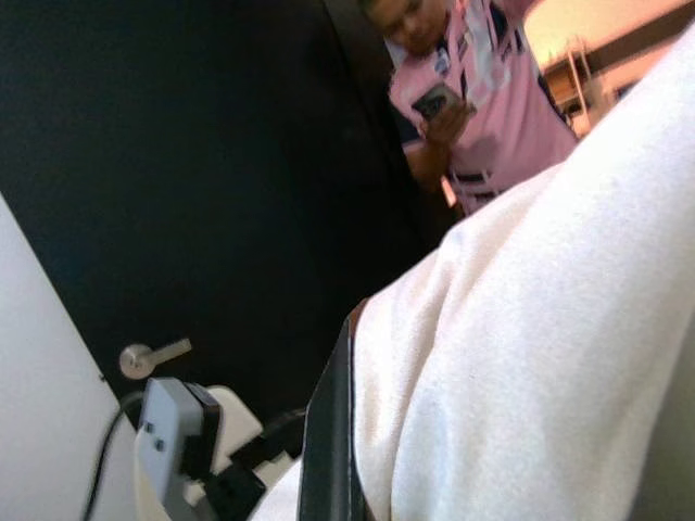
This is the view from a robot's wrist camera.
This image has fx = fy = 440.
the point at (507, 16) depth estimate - 949 mm
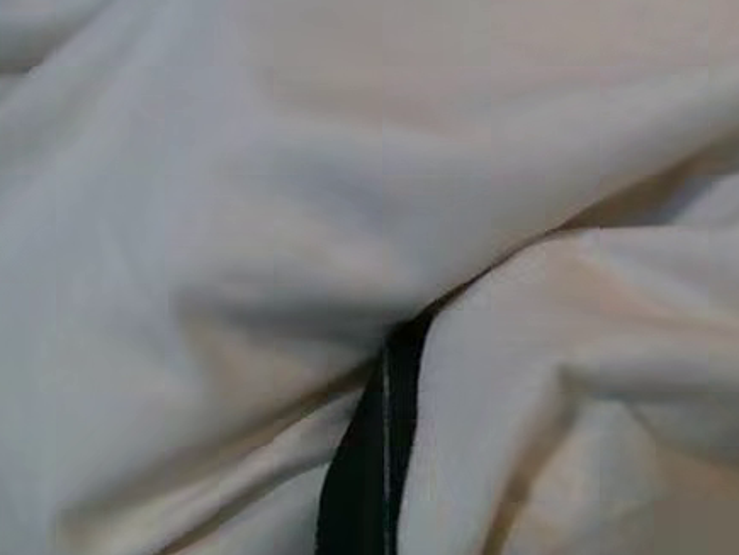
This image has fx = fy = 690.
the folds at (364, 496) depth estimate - 68 mm
